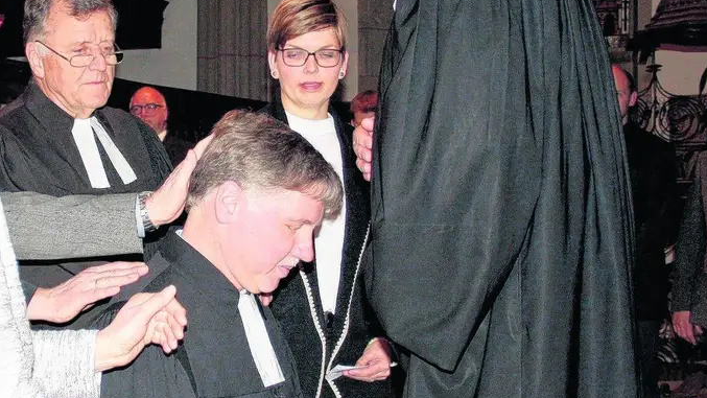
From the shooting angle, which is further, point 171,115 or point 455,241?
point 171,115

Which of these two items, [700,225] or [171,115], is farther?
[171,115]

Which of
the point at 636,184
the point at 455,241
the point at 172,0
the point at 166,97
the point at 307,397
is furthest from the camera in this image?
the point at 172,0

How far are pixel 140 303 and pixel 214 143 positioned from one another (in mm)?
546

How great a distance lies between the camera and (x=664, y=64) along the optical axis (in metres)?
11.5

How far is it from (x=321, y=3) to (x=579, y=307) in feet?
5.45

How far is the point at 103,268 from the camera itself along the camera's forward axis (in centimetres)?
209

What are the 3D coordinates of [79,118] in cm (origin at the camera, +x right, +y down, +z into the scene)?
(-73, -22, 304)

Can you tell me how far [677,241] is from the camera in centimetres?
579

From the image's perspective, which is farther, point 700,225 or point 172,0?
point 172,0

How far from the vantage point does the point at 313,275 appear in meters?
2.99

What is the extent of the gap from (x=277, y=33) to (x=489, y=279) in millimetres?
1665

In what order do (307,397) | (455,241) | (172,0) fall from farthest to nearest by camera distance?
1. (172,0)
2. (307,397)
3. (455,241)

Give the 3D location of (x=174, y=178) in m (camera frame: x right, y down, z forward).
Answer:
(-0.36, -0.04, 2.28)

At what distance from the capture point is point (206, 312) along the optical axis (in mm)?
2138

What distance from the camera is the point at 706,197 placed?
5.74 m

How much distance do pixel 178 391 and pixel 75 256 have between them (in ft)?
1.52

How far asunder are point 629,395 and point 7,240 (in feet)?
3.12

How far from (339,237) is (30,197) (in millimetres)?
987

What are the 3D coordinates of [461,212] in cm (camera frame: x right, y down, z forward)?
(15, 2, 171)

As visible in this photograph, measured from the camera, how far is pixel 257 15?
40.9 feet

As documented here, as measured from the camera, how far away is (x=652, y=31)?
25.4 feet

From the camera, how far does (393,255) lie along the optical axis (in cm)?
174
